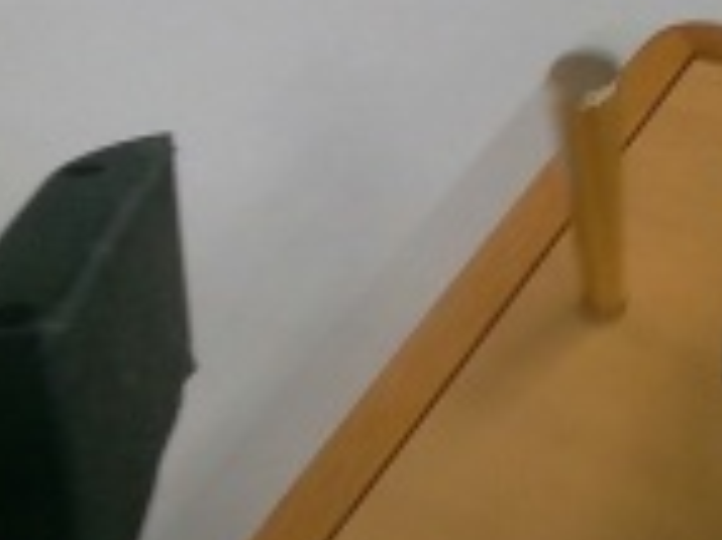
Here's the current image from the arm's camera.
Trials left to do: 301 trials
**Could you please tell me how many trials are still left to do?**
301 trials

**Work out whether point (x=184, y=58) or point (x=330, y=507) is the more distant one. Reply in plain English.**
In this photo, of point (x=184, y=58) and point (x=330, y=507), the more distant one is point (x=184, y=58).

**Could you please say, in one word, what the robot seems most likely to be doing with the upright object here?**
Grasping

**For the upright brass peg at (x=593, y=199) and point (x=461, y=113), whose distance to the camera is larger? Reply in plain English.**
Of the upright brass peg at (x=593, y=199) and point (x=461, y=113), the camera is farther from point (x=461, y=113).

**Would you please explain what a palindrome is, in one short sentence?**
A palindrome is a word or phrase that reads the same forwards and backwards.

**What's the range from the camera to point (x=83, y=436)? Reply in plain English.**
Along the camera's viewing axis, point (x=83, y=436) is 8.2 centimetres out.

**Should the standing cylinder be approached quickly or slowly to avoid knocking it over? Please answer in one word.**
Slowly

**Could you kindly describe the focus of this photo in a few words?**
Soft and rather blurry

